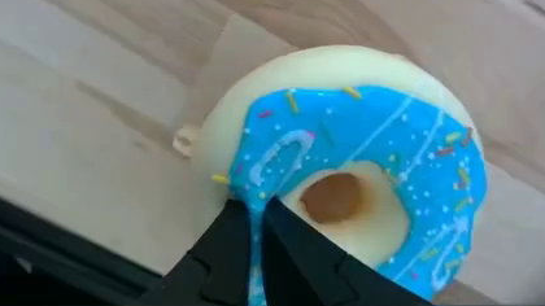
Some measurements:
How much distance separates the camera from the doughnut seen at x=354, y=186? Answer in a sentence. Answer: In camera coordinates, the doughnut seen at x=354, y=186 has a depth of 12.8 cm.
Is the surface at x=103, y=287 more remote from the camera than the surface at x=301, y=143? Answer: yes
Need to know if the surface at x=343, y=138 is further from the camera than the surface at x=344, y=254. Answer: yes
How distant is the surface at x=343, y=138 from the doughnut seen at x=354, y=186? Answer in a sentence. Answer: Measured in 3D, the distance from the doughnut seen at x=354, y=186 to the surface at x=343, y=138 is 2.4 cm.
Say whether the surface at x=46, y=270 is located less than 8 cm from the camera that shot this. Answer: no
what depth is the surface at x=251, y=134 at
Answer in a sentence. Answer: In this image, the depth of the surface at x=251, y=134 is roughly 10.4 cm.
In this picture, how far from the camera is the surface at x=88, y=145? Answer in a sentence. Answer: In this image, the depth of the surface at x=88, y=145 is roughly 14.7 cm.
